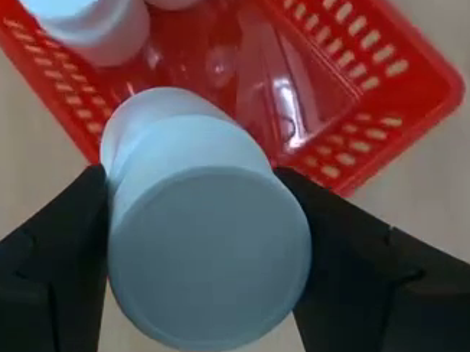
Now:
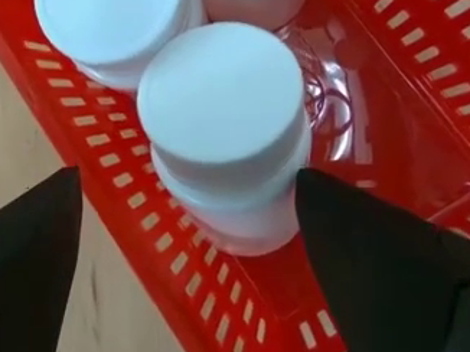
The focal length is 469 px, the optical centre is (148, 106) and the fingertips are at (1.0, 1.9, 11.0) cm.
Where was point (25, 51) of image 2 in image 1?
[7, 26]
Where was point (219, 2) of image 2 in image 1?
out of view
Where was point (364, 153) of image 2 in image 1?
[265, 88]
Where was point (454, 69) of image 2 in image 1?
[319, 18]
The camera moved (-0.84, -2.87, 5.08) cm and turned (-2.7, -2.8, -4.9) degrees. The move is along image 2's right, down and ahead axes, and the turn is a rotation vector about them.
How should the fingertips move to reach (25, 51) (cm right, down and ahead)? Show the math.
Match in image 1: (7, 26)
Lens distortion: small
Corrected for the turn = (7, 26) rotated by (2.7, 2.8, 4.9) degrees = (39, -7)
Shift in y = -7 - 51 = -58 px
Pixels from centre = -7 - 106 = -113 px
Depth = (focal length · move down - pixels from centre · move ahead) / shift = (469 · (-2.87) - (-113) · 5.08) / (-58) = (-1346.03 - (-574.04)) / (-58) = -771.99 / (-58) = 13.3 cm
Right of the camera = (x - centre x) · depth / focal length = (25 - 148) · 13.3 / 469 = -3.5 cm
Down from the camera = (y - centre y) · depth / focal length = (51 - 106) · 13.3 / 469 = -1.6 cm
From the fingertips = (right, down, depth) - fingertips = (-3.5, -1.6, 13.3) - (1.0, 1.9, 11.0) = (-4.5, -3.5, 2.3) cm
Between the fingers? no
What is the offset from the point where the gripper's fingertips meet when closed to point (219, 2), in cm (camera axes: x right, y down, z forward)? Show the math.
Match in image 1: out of view, so can't triangulate
Depth by eye ≈ 12.9 cm
Right of the camera = (x - centre x) · depth / focal length = (219 - 148) · 12.9 / 469 = 2.0 cm
Down from the camera = (y - centre y) · depth / focal length = (2 - 106) · 12.9 / 469 = -2.9 cm
From the fingertips = (right, down, depth) - fingertips = (2.0, -2.9, 12.9) - (1.0, 1.9, 11.0) = (1.0, -4.8, 1.9) cm
Between the fingers? no
